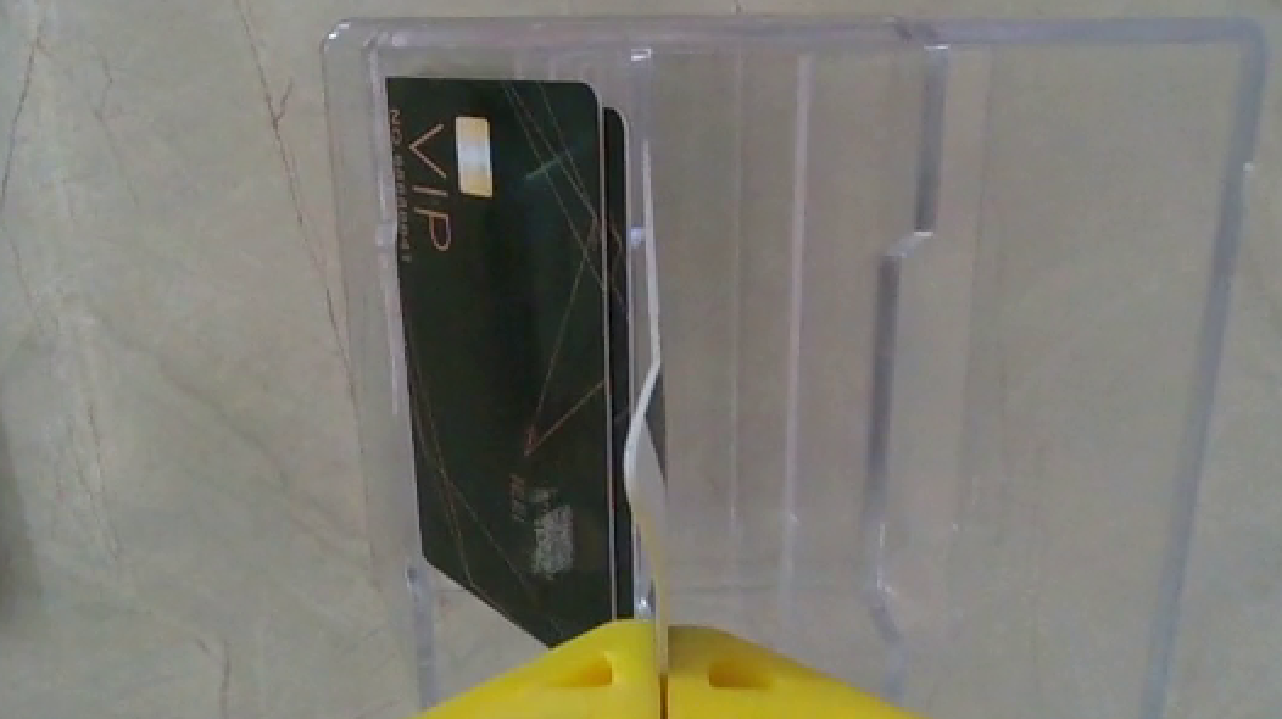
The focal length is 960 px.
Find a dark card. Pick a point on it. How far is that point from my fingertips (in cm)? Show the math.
Where the fingertips would meet: at (664, 681), depth ≈ 9.3 cm
Dark card: at (510, 201), depth ≈ 12.7 cm
Forward = object depth - fingertip depth = 12.7 - 9.3 = 3.4 cm
Right of the fingertips ≈ -2.0 cm
Down from the fingertips ≈ -5.1 cm
Straight-line distance = sqrt(forward^2 + right^2 + down^2) = sqrt(3.4^2 + (-2.0)^2 + (-5.1)^2) = 6.4 cm
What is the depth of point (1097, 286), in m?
0.17
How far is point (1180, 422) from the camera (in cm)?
18.2
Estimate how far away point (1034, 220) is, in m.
0.17
